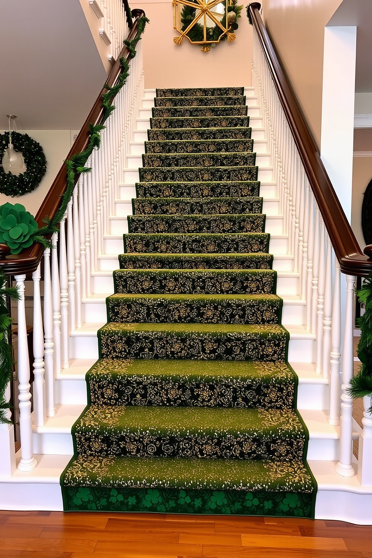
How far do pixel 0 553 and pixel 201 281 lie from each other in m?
1.60

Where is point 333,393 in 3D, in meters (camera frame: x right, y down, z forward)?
(0.66, 0.51, 1.80)

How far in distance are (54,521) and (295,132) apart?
7.44 ft

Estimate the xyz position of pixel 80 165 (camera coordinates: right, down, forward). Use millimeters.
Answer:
(-560, -606, 2135)

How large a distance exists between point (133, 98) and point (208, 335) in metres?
2.71

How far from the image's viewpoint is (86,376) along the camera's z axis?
1.96 m

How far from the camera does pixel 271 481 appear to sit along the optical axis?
1626mm

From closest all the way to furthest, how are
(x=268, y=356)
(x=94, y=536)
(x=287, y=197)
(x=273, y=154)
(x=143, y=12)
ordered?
(x=94, y=536)
(x=268, y=356)
(x=287, y=197)
(x=273, y=154)
(x=143, y=12)

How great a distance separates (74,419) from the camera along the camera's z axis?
186cm

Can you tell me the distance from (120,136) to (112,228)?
89 centimetres

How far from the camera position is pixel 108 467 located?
1729 mm

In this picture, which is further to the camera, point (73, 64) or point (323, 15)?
point (73, 64)

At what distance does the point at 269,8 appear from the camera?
3.78 m

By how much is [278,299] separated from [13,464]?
1541 millimetres

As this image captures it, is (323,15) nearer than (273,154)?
Yes

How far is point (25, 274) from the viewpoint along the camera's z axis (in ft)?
5.43

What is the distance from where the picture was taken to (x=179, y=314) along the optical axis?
231cm

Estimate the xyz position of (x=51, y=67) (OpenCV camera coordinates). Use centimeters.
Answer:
(-108, -170, 323)

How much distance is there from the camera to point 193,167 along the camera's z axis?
10.8ft

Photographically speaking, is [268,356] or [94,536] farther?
[268,356]

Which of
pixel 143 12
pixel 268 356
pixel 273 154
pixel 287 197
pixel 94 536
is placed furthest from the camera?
pixel 143 12

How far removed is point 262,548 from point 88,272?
1.68m

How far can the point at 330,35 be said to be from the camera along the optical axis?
2.17m
